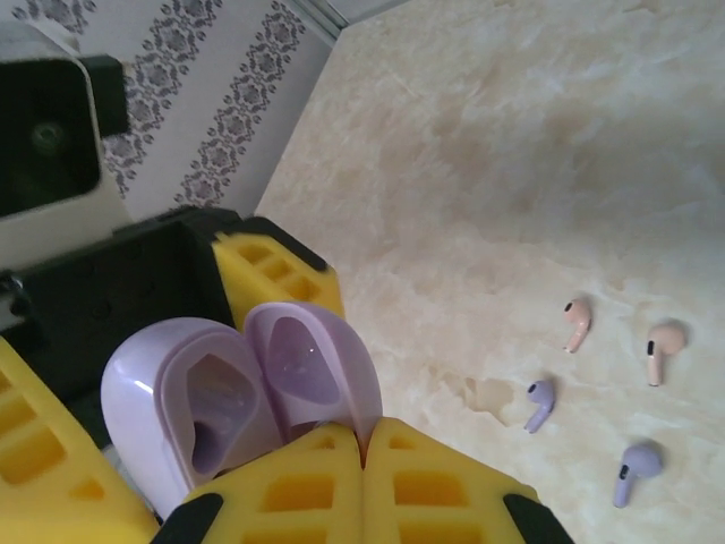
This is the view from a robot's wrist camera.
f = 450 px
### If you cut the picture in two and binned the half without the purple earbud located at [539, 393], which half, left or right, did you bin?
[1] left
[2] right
1

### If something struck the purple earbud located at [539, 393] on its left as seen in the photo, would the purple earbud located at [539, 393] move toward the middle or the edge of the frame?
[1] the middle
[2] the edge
2

